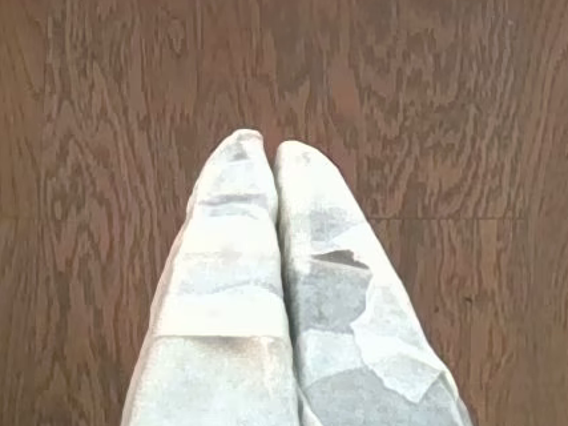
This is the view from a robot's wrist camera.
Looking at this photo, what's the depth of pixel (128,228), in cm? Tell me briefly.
Maybe 68.3 cm.
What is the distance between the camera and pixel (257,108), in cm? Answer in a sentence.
The camera is 71.4 cm from pixel (257,108).
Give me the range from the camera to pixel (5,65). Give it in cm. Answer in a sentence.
That's 69.8 cm.
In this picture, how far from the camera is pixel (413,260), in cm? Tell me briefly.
About 70.2 cm from the camera.
